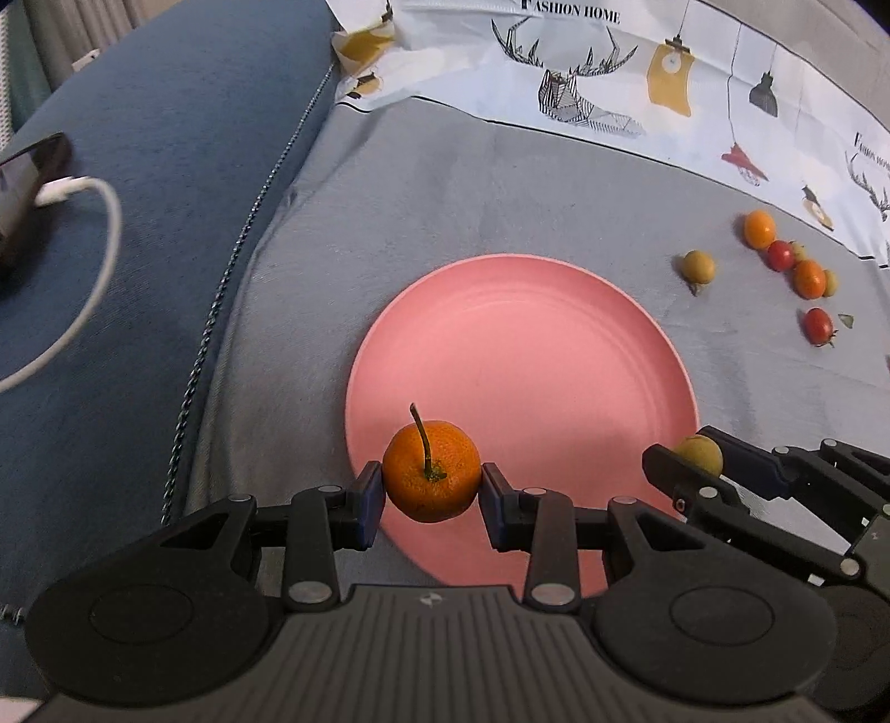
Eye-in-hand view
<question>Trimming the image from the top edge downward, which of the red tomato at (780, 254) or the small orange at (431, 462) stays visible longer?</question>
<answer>the small orange</answer>
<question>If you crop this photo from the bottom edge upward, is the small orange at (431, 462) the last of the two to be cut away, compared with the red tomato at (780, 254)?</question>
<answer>no</answer>
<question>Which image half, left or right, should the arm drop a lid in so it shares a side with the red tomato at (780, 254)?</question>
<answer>right</answer>
